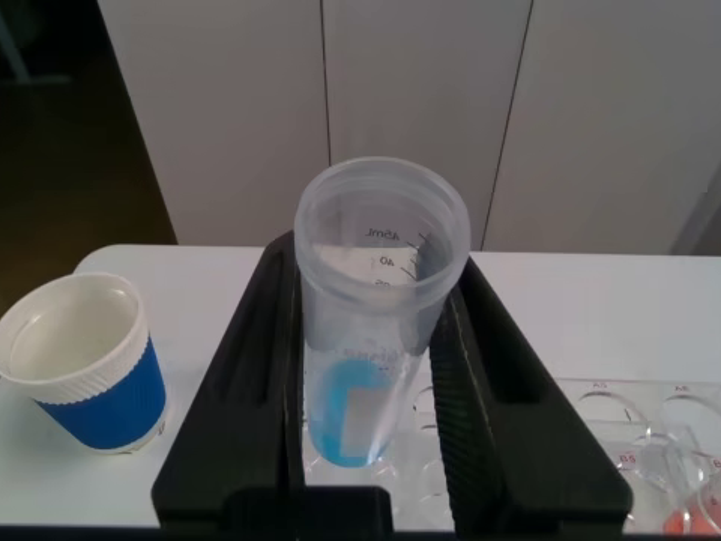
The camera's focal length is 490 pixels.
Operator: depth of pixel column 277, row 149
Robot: Maybe 108.4 cm.
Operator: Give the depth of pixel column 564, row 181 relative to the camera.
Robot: Somewhere near 105.2 cm.
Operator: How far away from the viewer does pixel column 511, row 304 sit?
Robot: Somewhere near 36.8 cm.
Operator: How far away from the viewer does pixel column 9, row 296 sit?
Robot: 145.4 cm.
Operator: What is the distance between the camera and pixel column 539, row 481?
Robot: Somewhere near 6.9 cm.
